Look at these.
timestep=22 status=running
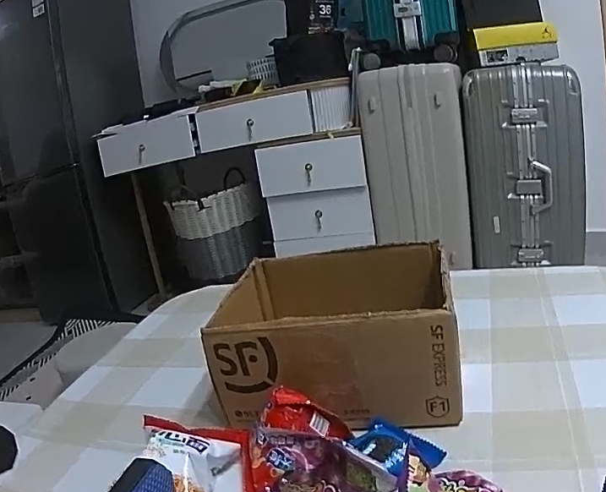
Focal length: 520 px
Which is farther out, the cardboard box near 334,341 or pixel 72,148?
pixel 72,148

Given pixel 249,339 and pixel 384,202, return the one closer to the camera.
pixel 249,339

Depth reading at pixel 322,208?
1.64 m

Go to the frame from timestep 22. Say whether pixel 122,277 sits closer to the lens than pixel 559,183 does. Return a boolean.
false

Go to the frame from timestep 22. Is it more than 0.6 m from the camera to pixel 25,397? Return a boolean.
true

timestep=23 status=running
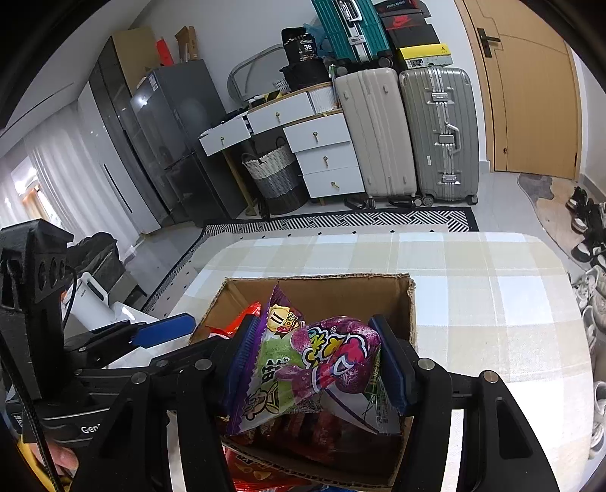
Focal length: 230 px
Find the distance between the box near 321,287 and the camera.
0.20 m

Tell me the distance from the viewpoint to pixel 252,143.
1.54 m

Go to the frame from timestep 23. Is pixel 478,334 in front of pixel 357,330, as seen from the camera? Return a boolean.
false

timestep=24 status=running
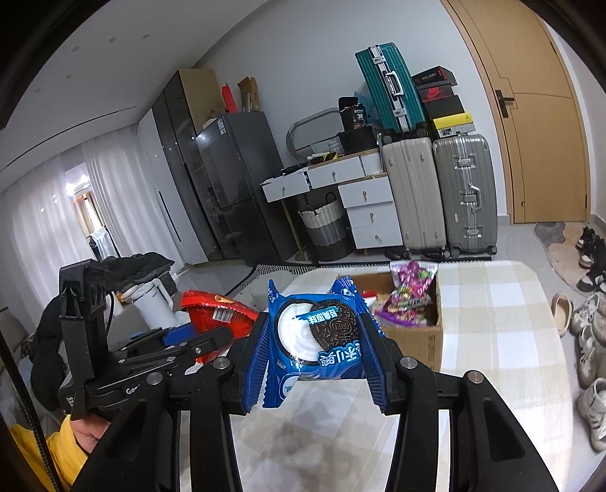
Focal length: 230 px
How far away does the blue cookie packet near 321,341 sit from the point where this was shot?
0.12 m

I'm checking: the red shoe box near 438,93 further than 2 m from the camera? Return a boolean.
false

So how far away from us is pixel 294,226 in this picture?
1.91 m

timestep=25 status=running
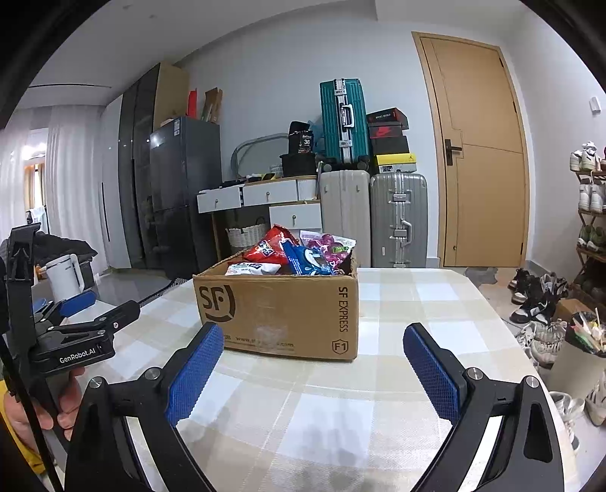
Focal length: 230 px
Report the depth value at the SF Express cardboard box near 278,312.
0.24 m

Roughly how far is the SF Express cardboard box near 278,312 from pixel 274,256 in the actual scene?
0.11 m

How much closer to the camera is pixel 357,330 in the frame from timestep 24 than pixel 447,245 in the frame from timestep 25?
1.57 m

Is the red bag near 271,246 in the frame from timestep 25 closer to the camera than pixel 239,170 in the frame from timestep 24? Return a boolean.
true

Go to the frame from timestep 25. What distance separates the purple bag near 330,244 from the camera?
0.35 m

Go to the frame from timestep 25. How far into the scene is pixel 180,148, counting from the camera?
1.47 m

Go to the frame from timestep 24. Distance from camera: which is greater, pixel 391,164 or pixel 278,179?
pixel 278,179

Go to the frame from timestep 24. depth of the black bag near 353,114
1.21 m

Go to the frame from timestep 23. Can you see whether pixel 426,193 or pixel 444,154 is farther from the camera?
pixel 426,193

